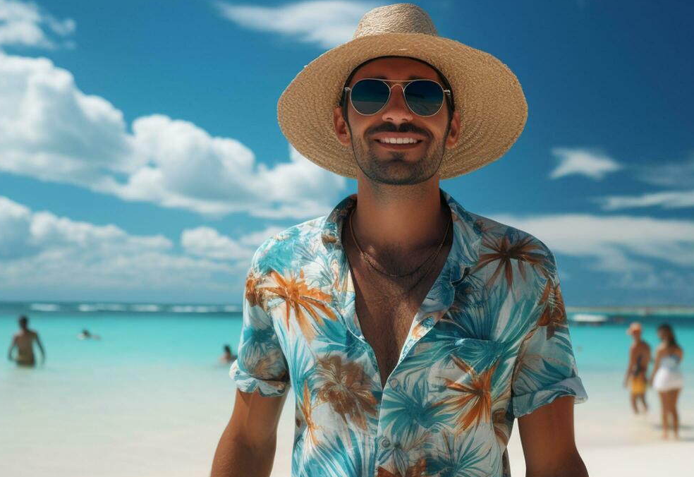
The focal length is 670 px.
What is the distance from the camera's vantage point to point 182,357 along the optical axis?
83.1 ft

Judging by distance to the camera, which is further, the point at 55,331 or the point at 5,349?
the point at 55,331

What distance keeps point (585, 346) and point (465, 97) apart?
34466 mm

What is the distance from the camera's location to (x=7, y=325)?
4664 cm

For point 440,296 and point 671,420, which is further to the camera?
point 671,420

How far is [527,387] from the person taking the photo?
57.3 inches

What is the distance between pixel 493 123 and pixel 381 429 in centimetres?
113

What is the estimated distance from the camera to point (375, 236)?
1.73 m

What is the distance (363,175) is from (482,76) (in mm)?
504

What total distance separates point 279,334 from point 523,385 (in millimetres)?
584

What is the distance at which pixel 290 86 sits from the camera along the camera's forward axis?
2070 millimetres

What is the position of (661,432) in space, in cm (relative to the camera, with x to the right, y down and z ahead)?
(550, 338, 1133)

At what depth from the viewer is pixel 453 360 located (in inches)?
56.1

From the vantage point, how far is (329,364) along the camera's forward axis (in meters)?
1.50

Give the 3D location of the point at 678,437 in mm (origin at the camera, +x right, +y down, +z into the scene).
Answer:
(5522, 3317, 10798)

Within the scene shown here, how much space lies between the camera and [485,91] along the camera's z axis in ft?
6.66

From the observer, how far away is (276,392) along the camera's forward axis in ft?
5.61

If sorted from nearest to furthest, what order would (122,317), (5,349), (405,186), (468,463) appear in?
(468,463), (405,186), (5,349), (122,317)

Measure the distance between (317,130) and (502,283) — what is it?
1000 millimetres

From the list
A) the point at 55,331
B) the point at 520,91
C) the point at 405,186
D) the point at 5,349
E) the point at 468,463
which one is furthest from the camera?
the point at 55,331

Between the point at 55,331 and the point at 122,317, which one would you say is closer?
the point at 55,331

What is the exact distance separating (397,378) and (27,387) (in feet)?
54.0

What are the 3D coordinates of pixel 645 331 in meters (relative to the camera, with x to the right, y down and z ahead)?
(27.02, 8.36, 59.21)
